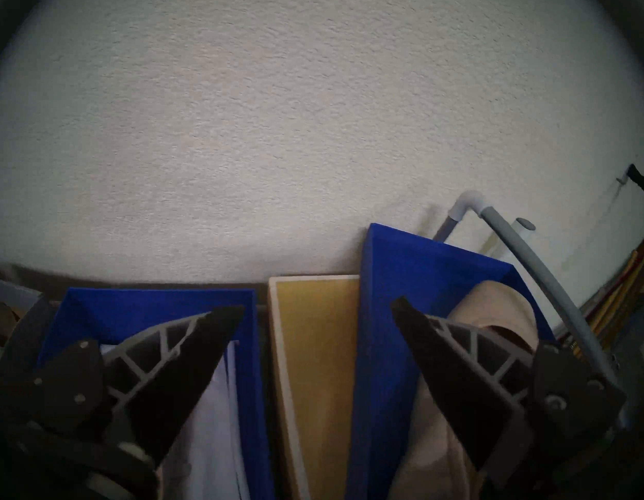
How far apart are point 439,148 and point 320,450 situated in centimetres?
25.9

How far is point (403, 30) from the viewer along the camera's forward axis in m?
0.153

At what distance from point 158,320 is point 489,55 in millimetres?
375

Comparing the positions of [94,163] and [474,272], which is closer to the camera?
[94,163]

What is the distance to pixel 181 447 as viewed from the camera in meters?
0.174

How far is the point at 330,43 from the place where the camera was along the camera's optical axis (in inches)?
6.05

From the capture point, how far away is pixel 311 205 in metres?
0.249

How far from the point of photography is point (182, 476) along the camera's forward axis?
157 millimetres

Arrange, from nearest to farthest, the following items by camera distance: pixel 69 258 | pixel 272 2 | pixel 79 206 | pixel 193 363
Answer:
pixel 193 363
pixel 272 2
pixel 79 206
pixel 69 258

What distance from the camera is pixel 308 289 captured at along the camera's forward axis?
0.723 feet

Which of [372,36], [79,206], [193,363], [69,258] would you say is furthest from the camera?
[69,258]

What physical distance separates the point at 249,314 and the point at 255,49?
0.207 meters

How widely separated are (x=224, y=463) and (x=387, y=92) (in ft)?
1.068

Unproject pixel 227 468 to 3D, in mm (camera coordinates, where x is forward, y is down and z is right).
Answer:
(175, 178, -76)

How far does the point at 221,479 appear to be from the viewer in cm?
16.6

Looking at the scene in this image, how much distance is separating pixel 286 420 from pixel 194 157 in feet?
0.656

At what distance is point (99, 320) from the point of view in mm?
204

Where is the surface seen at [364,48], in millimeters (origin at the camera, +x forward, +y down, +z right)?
(159, -142, 31)

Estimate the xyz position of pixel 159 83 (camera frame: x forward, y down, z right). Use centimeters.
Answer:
(14.8, -11.5, -11.2)

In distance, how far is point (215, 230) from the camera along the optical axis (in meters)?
0.247

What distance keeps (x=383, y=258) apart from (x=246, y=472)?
227 millimetres

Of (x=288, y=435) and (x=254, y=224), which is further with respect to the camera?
(x=254, y=224)

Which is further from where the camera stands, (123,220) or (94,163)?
(123,220)
